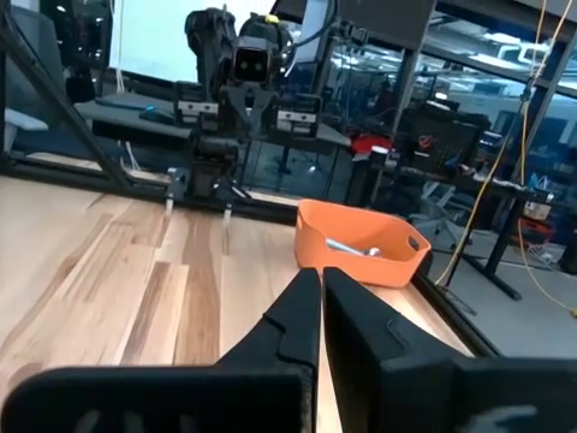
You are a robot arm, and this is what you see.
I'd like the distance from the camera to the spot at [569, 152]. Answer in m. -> 4.382
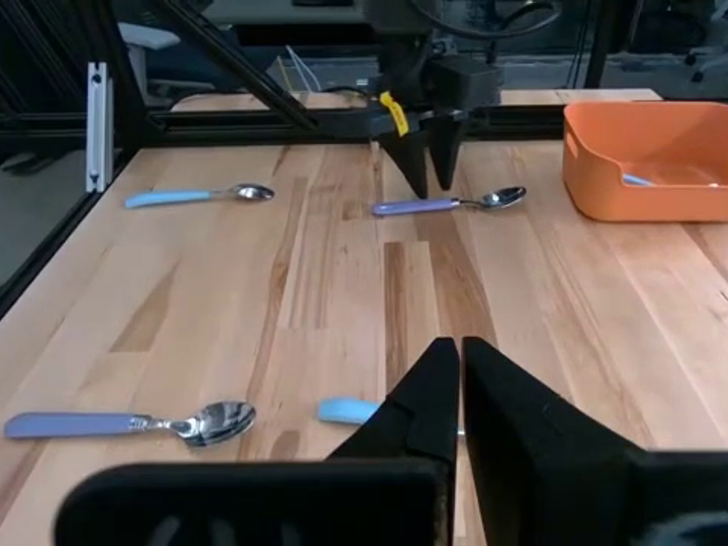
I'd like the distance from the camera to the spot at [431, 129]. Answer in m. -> 0.502
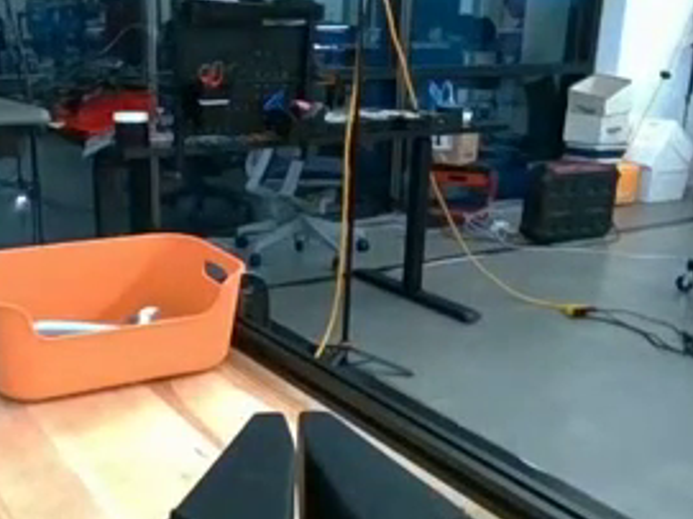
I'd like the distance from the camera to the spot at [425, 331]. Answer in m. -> 3.251
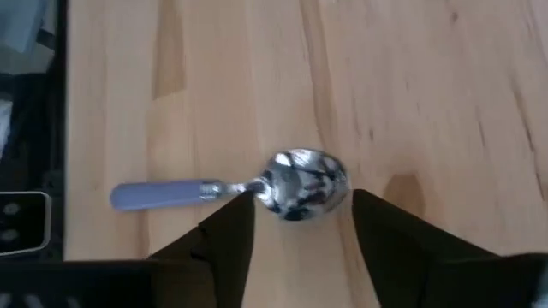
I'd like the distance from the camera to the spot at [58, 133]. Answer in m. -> 0.236
